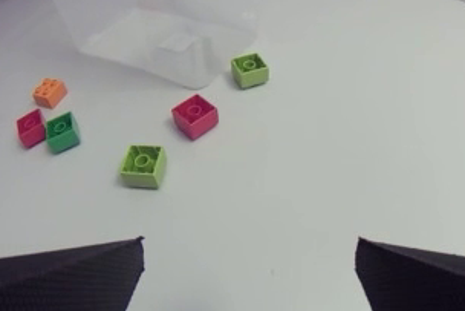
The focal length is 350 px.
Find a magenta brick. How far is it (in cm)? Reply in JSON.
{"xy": [195, 114], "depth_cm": 32.9}
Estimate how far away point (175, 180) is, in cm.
29.8
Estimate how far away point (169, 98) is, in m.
0.365
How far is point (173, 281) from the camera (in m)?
0.241
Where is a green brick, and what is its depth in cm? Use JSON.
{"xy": [143, 166], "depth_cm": 28.1}
